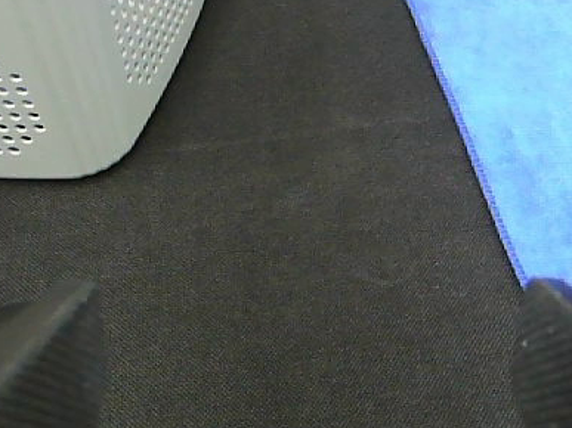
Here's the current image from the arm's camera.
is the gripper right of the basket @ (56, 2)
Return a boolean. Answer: True
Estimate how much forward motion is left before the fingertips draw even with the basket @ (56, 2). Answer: 0.245 m
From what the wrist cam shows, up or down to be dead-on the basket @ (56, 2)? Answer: Up
